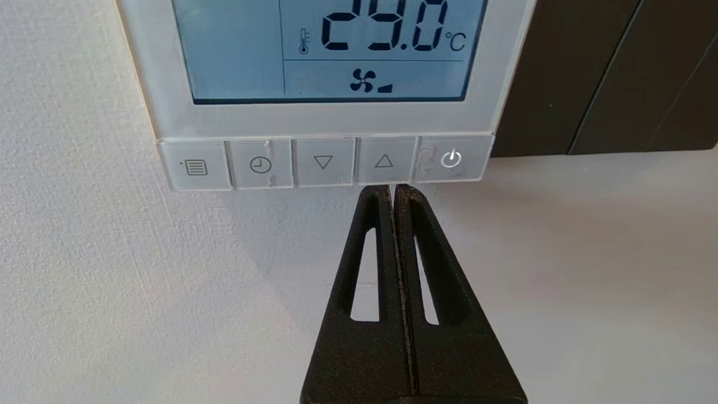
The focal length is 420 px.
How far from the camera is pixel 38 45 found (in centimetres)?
9.8

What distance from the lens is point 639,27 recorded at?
0.105m

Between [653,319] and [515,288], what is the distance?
0.099 m

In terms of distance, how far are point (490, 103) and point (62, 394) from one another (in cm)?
21.1

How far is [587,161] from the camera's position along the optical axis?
0.145 metres

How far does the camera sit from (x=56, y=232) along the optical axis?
0.132 meters

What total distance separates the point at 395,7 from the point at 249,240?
91 millimetres

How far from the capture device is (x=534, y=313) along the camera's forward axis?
0.200m

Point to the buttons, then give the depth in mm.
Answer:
(324, 162), 110 mm

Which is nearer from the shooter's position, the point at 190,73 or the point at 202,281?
the point at 190,73

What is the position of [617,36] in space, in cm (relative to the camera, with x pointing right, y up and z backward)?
(6.5, 4.1, -10.6)

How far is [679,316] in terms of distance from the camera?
225 mm

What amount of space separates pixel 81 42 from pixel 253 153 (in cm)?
4.7

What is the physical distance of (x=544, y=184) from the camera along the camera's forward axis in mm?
149

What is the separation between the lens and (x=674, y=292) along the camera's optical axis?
0.687 feet

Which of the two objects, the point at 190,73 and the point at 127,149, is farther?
the point at 127,149

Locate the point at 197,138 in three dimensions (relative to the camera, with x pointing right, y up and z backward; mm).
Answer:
(-38, 15, -100)

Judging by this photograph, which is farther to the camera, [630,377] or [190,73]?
[630,377]
